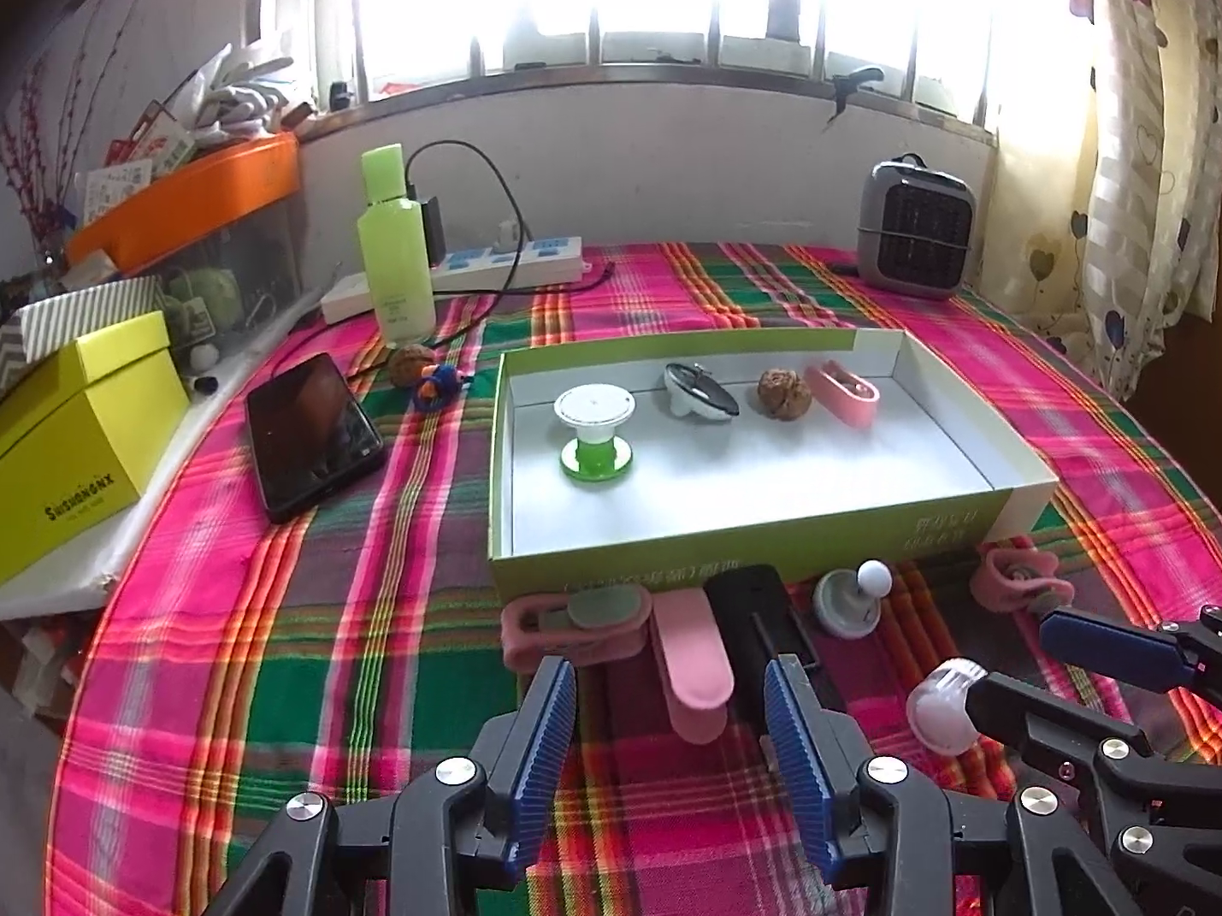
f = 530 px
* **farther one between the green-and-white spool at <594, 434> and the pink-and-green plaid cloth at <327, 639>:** the green-and-white spool
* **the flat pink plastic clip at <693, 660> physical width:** 20 mm
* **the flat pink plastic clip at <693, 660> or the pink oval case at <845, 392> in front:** the flat pink plastic clip
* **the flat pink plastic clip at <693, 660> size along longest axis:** 48 mm
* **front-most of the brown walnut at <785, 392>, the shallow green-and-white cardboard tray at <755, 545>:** the shallow green-and-white cardboard tray
